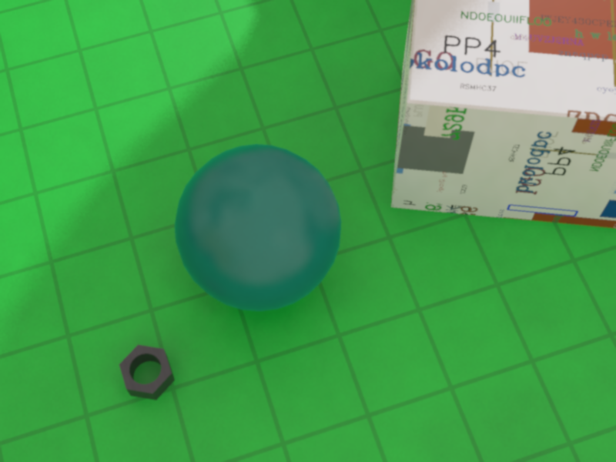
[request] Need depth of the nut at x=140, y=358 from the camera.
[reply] 323mm.
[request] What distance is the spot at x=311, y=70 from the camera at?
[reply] 382mm.
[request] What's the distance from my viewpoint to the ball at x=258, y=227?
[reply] 291mm.
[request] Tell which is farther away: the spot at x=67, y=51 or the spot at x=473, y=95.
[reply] The spot at x=67, y=51.
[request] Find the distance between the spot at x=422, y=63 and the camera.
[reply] 296mm.
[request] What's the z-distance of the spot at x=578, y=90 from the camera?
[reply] 291mm.
